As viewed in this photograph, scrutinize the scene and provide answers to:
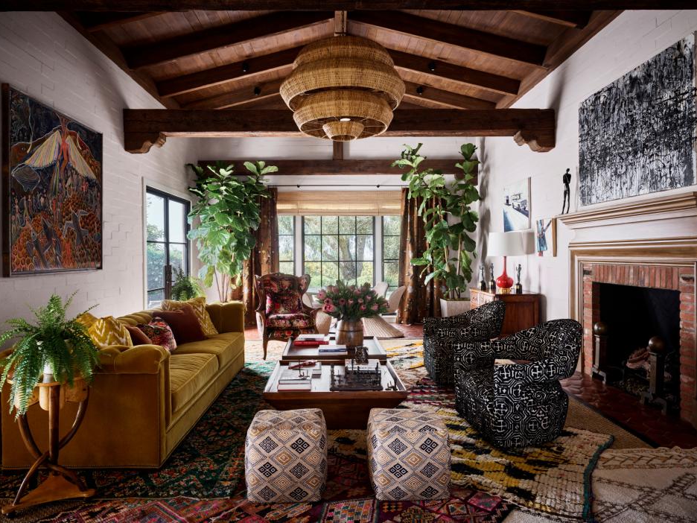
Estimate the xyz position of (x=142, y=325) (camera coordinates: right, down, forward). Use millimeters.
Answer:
(-1684, 520, 3774)

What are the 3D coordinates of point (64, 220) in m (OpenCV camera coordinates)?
(-2.23, -0.33, 3.62)

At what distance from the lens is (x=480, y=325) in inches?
162

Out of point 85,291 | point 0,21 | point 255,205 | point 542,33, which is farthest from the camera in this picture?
point 255,205

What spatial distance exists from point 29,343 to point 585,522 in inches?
103

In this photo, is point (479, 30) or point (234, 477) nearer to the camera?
point (234, 477)

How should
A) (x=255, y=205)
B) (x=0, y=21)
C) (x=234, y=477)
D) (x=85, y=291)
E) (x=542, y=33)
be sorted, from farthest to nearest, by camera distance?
(x=255, y=205) → (x=542, y=33) → (x=85, y=291) → (x=0, y=21) → (x=234, y=477)

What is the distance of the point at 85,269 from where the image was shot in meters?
3.91

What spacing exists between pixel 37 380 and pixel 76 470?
2.36 feet

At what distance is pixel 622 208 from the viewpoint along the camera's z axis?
354 centimetres

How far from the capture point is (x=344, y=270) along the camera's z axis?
326 inches

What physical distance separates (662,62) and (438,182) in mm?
3682

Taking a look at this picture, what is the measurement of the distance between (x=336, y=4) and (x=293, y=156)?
511cm

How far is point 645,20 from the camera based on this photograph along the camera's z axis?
11.6 feet

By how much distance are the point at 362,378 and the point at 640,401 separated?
227cm

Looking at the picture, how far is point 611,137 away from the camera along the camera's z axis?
3.90 meters

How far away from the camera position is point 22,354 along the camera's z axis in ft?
6.88

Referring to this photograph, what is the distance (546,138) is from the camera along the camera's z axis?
495cm

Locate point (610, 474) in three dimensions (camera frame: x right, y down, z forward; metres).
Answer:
(1.38, 1.13, 2.42)

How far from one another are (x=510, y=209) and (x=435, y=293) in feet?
7.38

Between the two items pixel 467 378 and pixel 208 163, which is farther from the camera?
pixel 208 163

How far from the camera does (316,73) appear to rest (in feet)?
8.95

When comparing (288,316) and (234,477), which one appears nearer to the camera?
(234,477)
